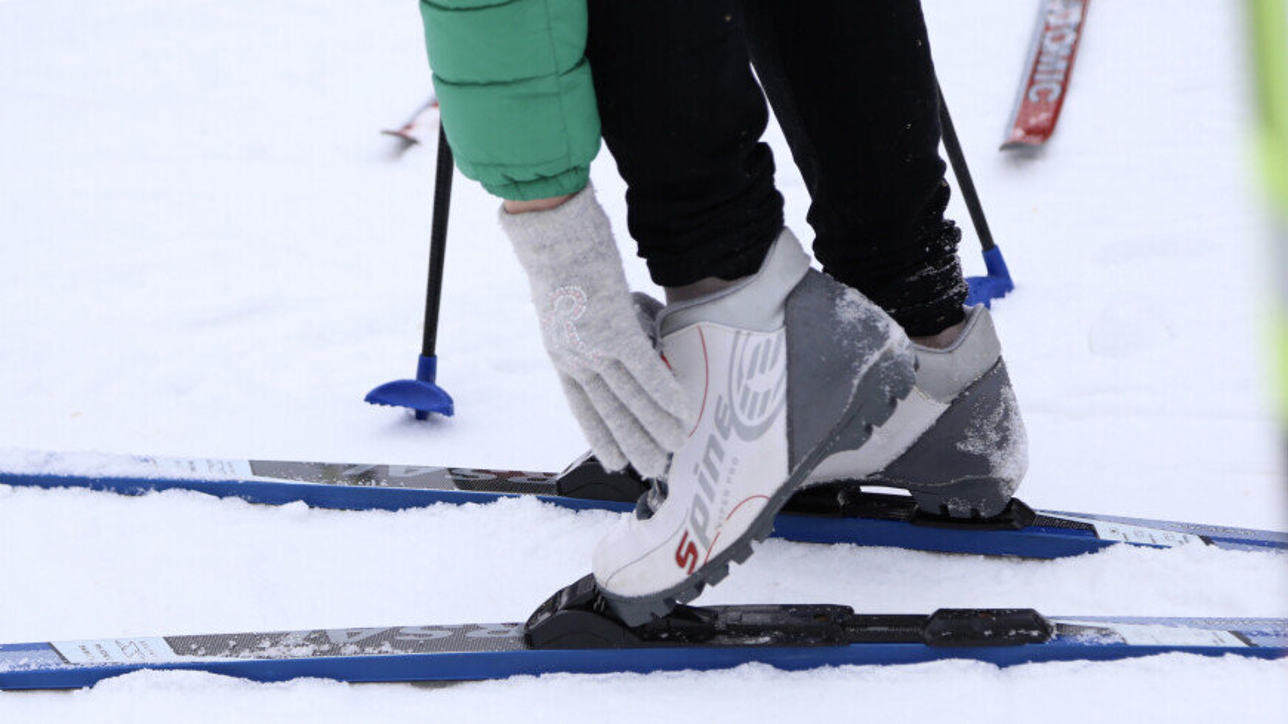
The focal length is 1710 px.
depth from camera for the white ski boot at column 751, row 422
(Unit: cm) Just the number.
108.7

